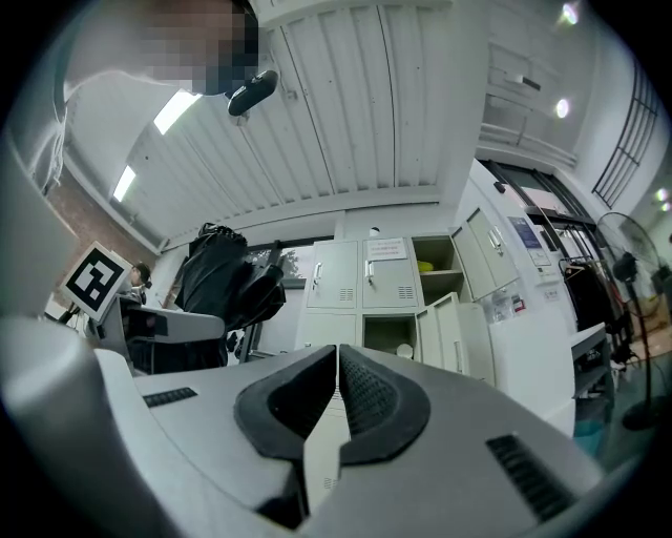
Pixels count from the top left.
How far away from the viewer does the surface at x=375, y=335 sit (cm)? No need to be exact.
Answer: Somewhere near 102 centimetres.
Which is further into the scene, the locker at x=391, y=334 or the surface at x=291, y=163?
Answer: Farther: the surface at x=291, y=163
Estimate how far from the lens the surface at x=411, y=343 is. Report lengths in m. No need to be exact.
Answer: 0.83 metres from the camera.
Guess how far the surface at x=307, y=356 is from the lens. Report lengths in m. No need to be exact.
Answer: About 0.08 metres from the camera.
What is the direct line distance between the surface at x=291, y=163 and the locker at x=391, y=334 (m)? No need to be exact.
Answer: It comes to 1.95 metres.
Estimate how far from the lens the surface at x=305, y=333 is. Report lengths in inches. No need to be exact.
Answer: Maybe 29 inches.
